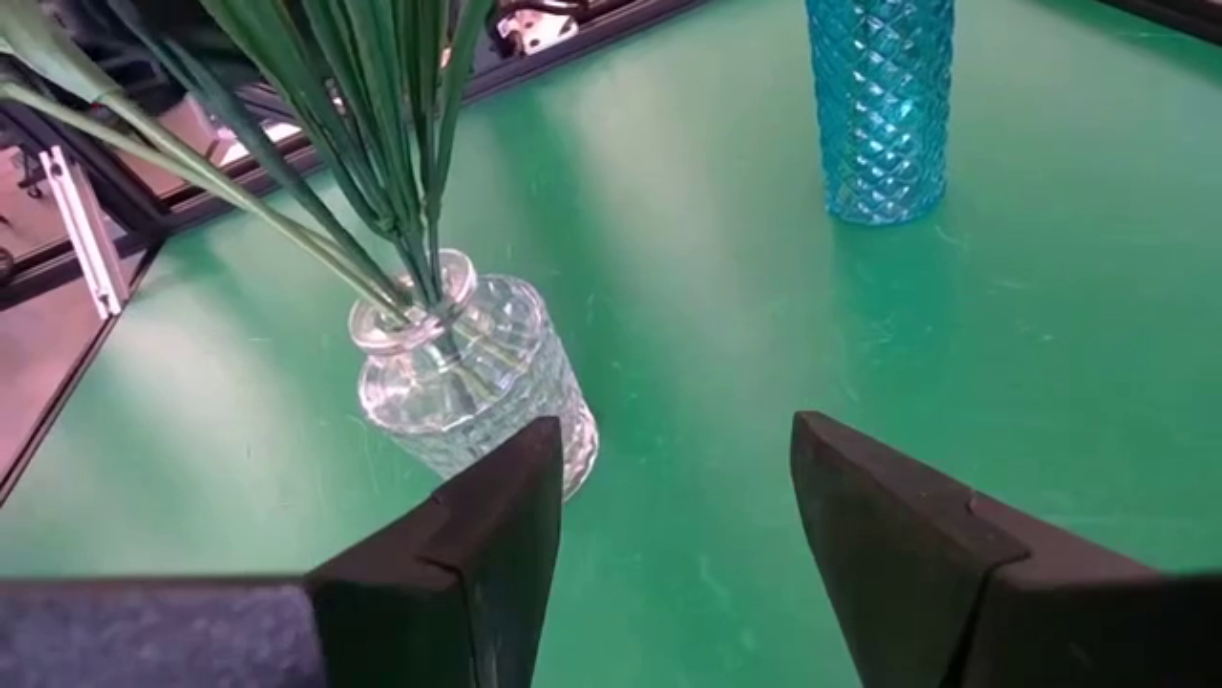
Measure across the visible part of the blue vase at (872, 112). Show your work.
Real size ≈ 5.1 cm
Edges: (818, 112), (948, 112)
Size in the image = 948 - 818 = 130 px
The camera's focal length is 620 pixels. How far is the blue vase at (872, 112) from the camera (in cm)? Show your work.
Depth = focal length × real size / size in the image = 620 × 5.1 / 130 = 24.3 cm
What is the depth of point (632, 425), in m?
0.261
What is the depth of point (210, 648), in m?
0.035
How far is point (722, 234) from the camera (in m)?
0.323
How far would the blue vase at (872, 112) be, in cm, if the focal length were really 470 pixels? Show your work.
Depth = focal length × real size / size in the image = 470 × 5.1 / 130 = 18.4 cm
